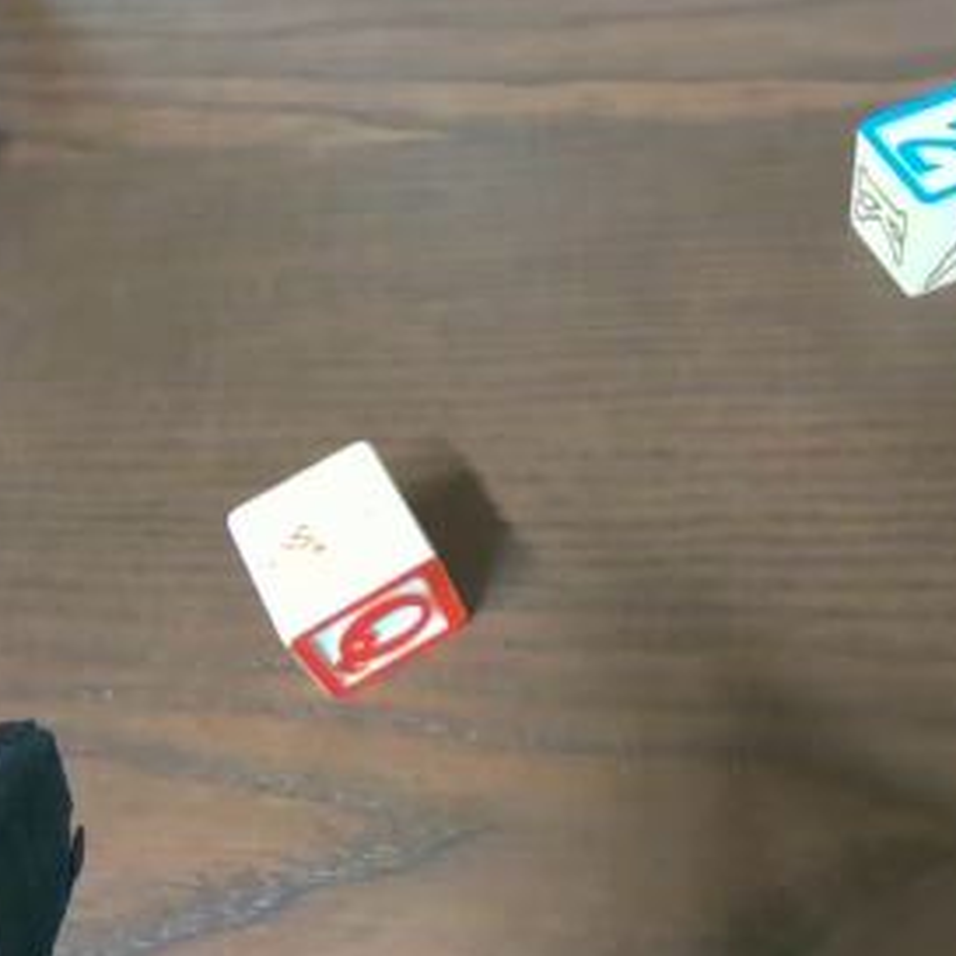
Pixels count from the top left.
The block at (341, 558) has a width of 1.2 in.
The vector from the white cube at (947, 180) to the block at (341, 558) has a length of 5.7 in.
